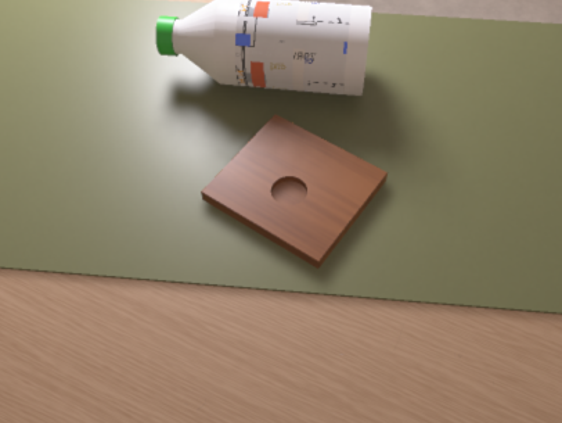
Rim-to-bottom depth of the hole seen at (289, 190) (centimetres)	0.6 centimeters
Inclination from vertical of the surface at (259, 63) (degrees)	15 degrees
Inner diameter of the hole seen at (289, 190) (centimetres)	2.7 centimeters
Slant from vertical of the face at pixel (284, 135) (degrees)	90 degrees
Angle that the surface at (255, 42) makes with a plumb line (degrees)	42 degrees
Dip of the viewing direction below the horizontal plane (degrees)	55 degrees
